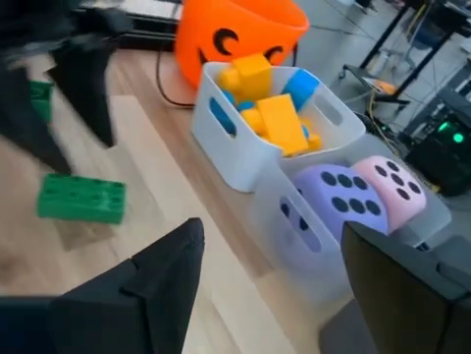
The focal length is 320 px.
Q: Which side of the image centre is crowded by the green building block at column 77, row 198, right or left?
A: left
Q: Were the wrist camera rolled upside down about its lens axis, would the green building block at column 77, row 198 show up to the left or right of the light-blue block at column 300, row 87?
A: right
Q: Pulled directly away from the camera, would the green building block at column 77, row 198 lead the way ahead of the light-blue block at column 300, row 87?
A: no
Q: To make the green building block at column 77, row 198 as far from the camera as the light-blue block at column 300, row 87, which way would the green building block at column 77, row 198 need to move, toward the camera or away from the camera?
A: away from the camera
